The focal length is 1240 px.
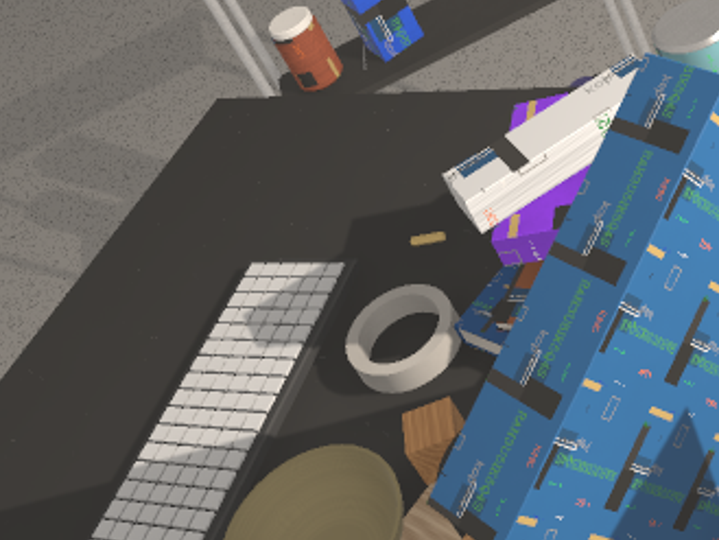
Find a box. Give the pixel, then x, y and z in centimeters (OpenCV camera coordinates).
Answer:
(540, 149), at (13.6, -9.0, 92.1)

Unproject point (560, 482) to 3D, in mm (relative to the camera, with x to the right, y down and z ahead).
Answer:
(98, 103, 616)

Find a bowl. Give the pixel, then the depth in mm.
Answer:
(311,534), 987 mm

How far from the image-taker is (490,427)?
2.064 ft

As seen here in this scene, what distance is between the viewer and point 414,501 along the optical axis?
971mm

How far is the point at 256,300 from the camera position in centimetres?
119.9

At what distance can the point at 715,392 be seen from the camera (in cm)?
67.8

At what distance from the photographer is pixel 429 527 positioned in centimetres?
94.5

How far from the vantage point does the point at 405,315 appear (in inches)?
43.97

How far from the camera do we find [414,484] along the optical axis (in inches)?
38.67

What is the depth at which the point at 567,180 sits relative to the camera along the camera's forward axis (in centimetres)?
93.8
